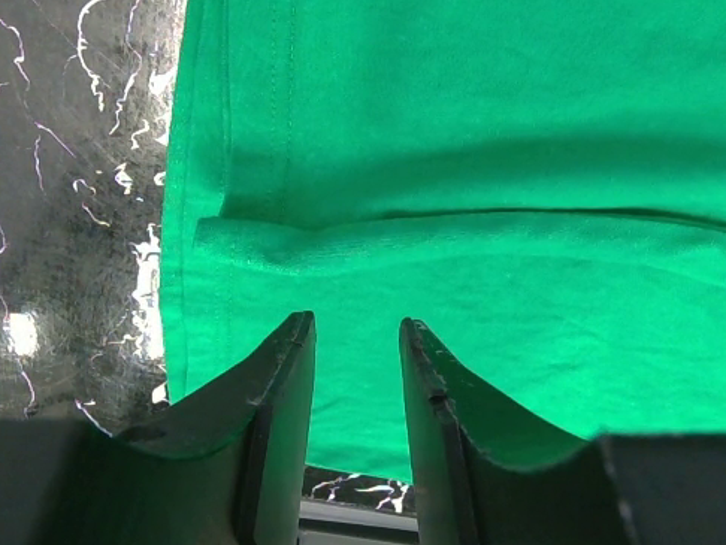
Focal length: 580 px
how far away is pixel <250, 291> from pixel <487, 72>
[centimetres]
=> ~13.6 centimetres
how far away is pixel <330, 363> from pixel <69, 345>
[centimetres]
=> ~12.9 centimetres
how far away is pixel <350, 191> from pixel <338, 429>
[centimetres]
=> ~16.3 centimetres
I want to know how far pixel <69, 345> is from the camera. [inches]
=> Close to 11.3 inches.
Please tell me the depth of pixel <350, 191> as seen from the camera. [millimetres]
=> 210 millimetres, roughly.
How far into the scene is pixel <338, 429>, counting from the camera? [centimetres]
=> Depth: 32.5 centimetres.
